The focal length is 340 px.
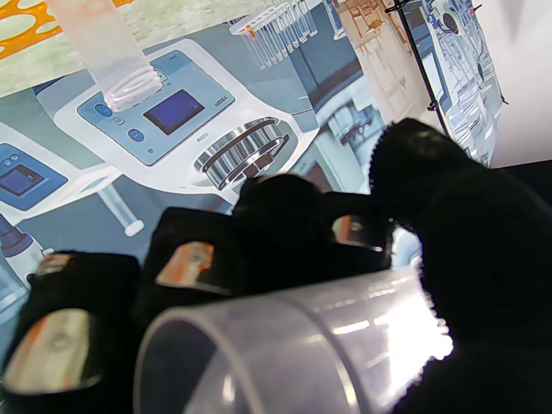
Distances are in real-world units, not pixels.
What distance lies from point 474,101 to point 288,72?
1.488 metres

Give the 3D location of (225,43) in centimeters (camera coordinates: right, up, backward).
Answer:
(-13.4, 42.1, -85.9)

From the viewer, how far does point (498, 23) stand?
2.877 m

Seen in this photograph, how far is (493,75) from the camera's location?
100.81 inches

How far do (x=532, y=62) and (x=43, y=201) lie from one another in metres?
3.679

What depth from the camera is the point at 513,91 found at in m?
3.151

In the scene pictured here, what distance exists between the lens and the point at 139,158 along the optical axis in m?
0.620

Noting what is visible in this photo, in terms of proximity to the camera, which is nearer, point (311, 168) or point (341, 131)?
point (311, 168)

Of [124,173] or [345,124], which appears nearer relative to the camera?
[124,173]

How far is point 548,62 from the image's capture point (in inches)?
115.69

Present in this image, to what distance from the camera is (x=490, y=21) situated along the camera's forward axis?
2.880m

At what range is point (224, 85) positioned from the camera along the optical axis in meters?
0.829

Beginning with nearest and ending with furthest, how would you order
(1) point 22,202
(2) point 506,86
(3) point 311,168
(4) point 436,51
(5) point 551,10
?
(1) point 22,202
(3) point 311,168
(4) point 436,51
(5) point 551,10
(2) point 506,86

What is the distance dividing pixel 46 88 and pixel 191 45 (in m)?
0.366

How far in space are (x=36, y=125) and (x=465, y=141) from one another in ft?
6.132

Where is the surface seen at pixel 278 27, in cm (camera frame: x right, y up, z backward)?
(0.4, 56.1, -105.7)

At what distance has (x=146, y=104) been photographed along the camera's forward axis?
0.650m

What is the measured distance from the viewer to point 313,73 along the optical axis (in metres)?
1.162

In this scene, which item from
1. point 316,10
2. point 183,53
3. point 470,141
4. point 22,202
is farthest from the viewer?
point 470,141

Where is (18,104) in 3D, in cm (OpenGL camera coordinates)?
(-39.8, 15.9, -47.6)

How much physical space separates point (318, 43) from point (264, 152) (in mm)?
526

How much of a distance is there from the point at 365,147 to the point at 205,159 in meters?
0.770

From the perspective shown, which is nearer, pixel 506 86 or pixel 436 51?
pixel 436 51
